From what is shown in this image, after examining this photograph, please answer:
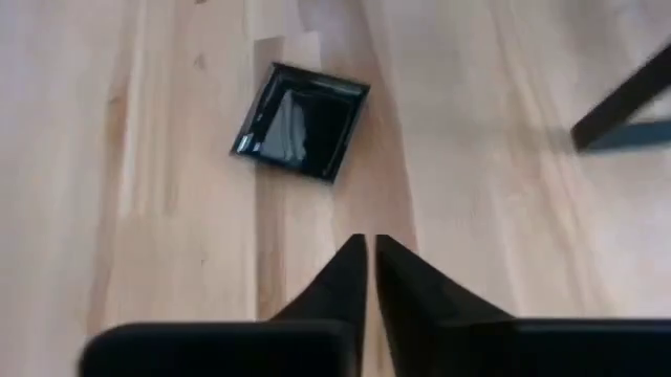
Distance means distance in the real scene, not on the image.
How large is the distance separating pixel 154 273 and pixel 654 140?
0.284m

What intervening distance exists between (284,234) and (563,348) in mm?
165

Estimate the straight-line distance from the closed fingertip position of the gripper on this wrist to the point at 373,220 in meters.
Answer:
0.079

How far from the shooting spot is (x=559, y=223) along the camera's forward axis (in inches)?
6.90

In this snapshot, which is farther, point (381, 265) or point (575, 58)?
point (575, 58)

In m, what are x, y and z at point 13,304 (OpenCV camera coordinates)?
(-0.193, 0.068, 0.199)

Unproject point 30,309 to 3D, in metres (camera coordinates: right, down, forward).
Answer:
(-0.181, 0.070, 0.197)

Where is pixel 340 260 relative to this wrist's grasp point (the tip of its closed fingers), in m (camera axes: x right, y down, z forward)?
(-0.011, -0.001, -0.025)

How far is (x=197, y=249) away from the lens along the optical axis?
0.195 m

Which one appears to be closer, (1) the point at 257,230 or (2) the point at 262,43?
(1) the point at 257,230

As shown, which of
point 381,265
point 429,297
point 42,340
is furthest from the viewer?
point 42,340

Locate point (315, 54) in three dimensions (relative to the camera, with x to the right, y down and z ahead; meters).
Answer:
(-0.017, -0.087, 0.220)

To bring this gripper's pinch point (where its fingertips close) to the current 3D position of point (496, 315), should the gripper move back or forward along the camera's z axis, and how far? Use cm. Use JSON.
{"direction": "back", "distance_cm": 5.1}

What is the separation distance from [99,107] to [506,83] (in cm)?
26.4

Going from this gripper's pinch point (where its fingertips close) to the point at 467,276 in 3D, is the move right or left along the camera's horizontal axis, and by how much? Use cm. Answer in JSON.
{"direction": "right", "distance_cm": 5.4}

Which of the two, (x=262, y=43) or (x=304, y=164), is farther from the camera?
(x=262, y=43)

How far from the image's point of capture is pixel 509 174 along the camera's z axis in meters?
0.185

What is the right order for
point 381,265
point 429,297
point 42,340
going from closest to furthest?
point 429,297, point 381,265, point 42,340

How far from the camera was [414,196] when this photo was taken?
18.8 centimetres

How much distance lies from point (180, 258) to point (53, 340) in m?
0.084

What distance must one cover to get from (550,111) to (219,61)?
20.8 centimetres

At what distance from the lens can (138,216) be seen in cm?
20.5

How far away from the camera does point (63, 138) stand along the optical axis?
226 millimetres

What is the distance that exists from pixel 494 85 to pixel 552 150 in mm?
49

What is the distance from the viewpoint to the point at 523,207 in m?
0.180

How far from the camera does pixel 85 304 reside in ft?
0.635

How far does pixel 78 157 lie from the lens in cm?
22.1
